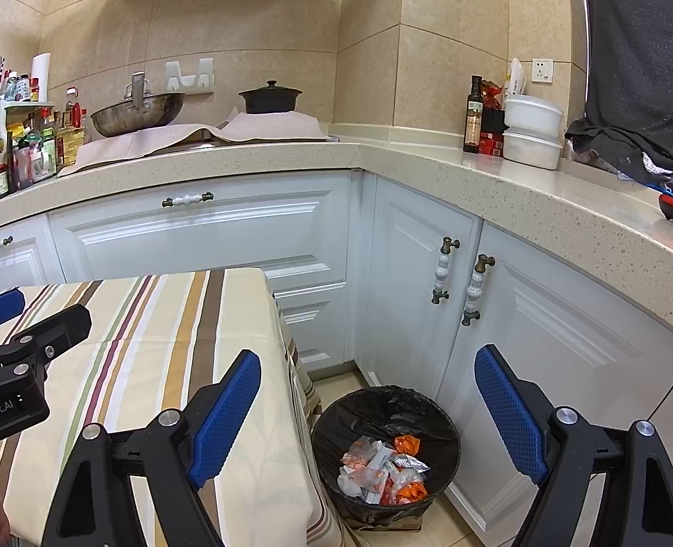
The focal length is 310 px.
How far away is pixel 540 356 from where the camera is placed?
0.331 meters

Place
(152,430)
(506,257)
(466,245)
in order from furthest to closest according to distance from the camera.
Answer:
(466,245) → (506,257) → (152,430)

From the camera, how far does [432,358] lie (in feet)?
1.882

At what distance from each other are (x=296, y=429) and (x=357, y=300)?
0.626m

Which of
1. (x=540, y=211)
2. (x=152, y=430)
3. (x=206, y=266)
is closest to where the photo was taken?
(x=152, y=430)

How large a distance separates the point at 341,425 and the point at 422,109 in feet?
2.712

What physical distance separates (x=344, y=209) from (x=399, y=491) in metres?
0.644

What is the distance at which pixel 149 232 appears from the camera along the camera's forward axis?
614mm

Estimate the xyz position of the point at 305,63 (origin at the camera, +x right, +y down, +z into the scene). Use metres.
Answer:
(-0.145, -0.833, 1.033)

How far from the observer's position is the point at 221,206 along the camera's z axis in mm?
656

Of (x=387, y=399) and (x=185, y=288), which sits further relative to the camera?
(x=387, y=399)

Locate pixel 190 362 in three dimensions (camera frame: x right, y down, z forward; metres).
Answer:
(-0.184, 0.110, 0.346)

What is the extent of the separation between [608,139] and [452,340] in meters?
0.696

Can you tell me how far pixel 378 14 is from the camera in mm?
717

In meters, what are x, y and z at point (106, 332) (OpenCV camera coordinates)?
(-0.360, 0.091, 0.379)

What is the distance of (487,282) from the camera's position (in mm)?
416

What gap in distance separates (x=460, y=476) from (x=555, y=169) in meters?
0.823

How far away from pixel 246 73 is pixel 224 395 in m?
1.239

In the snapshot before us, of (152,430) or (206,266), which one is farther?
(206,266)

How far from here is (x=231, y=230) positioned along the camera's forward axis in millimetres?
688

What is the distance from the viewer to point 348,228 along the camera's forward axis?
2.622ft

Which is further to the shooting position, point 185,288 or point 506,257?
point 185,288

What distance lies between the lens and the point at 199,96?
0.953 m
